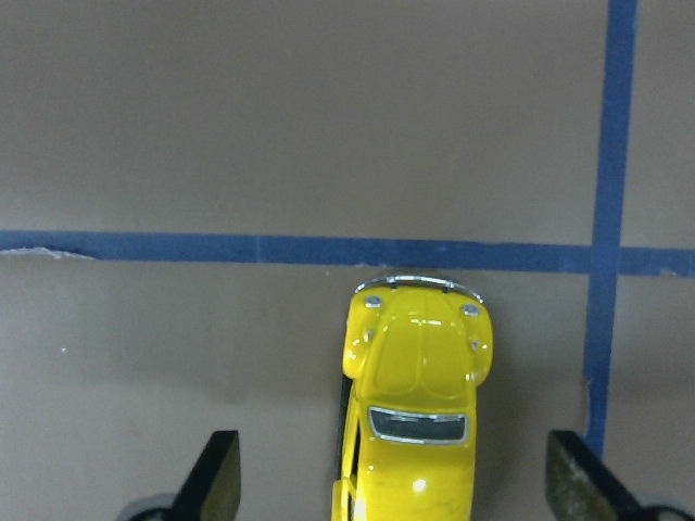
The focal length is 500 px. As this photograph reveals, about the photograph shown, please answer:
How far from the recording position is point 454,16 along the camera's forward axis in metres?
0.168

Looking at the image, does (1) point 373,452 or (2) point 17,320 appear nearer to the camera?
(1) point 373,452

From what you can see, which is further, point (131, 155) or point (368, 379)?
point (131, 155)

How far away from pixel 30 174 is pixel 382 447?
14.8cm

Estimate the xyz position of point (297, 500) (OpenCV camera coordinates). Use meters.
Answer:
(-0.020, 0.089, 0.184)

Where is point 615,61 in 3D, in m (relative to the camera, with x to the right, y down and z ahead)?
(0.089, -0.067, 0.170)

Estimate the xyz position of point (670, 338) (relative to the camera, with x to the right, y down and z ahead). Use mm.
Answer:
(114, 28, 179)

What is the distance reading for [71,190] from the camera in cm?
17.2

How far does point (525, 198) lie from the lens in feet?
0.571

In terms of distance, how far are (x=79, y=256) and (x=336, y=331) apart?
9.3 centimetres

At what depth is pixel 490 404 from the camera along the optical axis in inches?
7.13

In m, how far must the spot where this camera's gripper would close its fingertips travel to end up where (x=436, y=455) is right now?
0.022

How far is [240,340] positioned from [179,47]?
0.102 m

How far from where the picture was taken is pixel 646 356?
180mm

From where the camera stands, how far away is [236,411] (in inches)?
7.11

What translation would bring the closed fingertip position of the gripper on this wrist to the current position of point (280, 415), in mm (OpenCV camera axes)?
(-38, -2, 21)

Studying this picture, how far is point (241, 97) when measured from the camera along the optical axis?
0.170m

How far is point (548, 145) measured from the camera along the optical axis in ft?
0.566

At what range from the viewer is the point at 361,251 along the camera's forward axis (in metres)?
0.175

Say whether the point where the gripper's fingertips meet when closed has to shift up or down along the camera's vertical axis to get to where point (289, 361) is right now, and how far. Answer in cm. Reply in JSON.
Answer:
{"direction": "up", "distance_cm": 2.2}

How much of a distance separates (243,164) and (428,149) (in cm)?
6.3

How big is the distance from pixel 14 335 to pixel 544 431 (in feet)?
0.633

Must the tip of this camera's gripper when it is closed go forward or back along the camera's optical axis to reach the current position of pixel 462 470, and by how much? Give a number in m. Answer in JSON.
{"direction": "back", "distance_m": 0.018}

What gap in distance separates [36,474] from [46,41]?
0.153 metres

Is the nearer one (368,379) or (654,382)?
(368,379)
